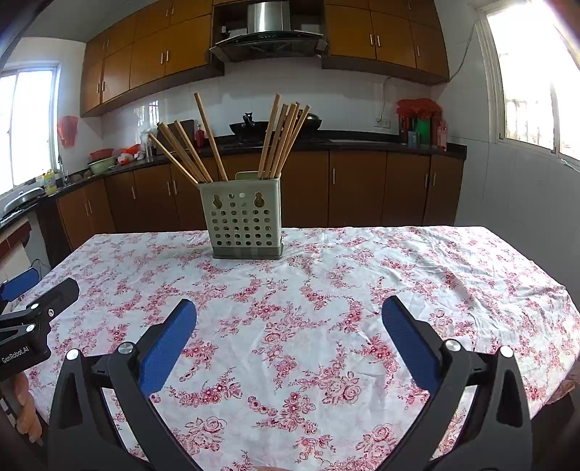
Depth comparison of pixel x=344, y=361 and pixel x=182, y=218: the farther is pixel x=182, y=218.
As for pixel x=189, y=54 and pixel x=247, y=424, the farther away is pixel x=189, y=54.
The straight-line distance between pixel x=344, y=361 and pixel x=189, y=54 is 2.02 m.
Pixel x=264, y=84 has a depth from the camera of 1.65 m.
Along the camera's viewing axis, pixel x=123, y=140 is 1.80 m out.
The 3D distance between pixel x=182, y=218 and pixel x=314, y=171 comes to 1.03 m.
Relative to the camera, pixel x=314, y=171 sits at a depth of 1.44 m.
